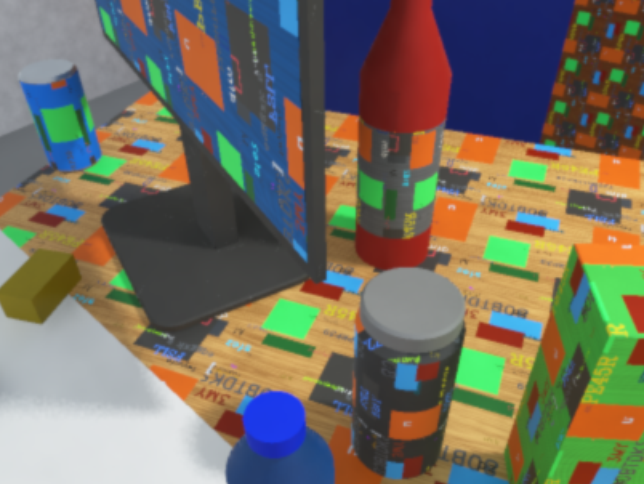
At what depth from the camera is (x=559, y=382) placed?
1.042 ft

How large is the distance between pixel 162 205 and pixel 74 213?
0.104m

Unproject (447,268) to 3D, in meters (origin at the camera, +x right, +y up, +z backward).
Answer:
(0.125, -0.027, -0.594)

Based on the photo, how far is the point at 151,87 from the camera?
583 mm

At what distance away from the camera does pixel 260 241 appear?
24.32 inches

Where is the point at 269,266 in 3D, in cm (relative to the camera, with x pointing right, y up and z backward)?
(-5.1, -2.5, -58.5)

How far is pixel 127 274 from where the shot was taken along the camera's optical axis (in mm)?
581

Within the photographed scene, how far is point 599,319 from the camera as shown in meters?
0.270

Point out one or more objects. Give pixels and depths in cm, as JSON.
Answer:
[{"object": "jar", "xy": [404, 369], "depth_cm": 33.5}, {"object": "block", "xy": [39, 286], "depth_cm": 53.4}, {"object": "bottle", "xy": [402, 109], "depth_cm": 48.9}]

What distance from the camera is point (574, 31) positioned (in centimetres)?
228.7

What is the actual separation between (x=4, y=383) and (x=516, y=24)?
1499 millimetres

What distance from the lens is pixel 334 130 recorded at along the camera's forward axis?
32.63 inches

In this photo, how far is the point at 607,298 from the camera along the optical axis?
0.905 feet
